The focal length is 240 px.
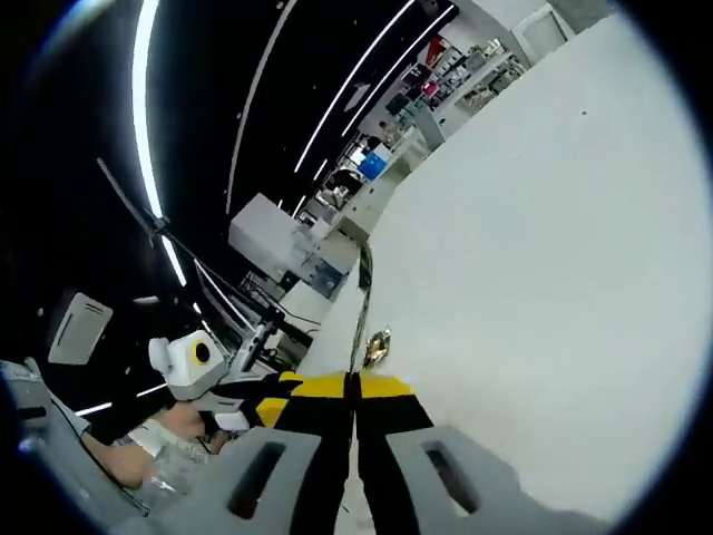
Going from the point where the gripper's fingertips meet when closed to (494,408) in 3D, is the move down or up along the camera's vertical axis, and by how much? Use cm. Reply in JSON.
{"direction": "down", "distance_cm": 4.1}

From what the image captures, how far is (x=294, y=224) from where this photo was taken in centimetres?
439.3

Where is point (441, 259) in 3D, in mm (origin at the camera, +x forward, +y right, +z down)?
(315, 124, -11)

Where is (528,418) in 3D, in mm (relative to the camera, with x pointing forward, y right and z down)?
(90, 106, 92)

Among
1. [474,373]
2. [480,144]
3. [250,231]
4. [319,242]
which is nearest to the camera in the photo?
[474,373]

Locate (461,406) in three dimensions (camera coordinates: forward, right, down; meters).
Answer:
(0.142, 0.082, 0.106)

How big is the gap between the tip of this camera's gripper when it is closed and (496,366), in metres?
0.098

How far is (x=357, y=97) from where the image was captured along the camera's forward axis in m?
4.493

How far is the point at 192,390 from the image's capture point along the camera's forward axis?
17.5 centimetres

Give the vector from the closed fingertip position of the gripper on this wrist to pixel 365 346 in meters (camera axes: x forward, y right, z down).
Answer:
(0.214, 0.007, 0.064)

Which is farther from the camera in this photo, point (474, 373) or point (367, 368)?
point (367, 368)

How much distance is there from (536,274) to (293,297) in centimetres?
199.0

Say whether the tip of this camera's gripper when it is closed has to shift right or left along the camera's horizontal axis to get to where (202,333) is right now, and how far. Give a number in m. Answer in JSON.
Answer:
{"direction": "left", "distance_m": 0.182}

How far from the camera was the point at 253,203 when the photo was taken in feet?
14.387

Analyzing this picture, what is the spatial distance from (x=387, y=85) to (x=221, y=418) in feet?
19.766

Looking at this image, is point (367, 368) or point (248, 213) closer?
point (367, 368)

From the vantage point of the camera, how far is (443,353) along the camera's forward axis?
0.652 ft

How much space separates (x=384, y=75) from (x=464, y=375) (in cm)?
598.7

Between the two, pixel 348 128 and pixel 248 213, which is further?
pixel 348 128

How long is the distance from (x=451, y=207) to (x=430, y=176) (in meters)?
0.320

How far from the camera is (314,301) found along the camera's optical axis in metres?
2.058

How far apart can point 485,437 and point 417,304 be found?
20.3cm

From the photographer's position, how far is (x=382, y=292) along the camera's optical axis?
1.384ft

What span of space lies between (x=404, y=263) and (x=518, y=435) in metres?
0.351

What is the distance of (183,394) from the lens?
175mm

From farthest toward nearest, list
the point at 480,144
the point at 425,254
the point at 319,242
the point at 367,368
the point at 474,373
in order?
the point at 319,242 → the point at 480,144 → the point at 425,254 → the point at 367,368 → the point at 474,373

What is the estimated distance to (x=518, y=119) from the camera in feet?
1.065
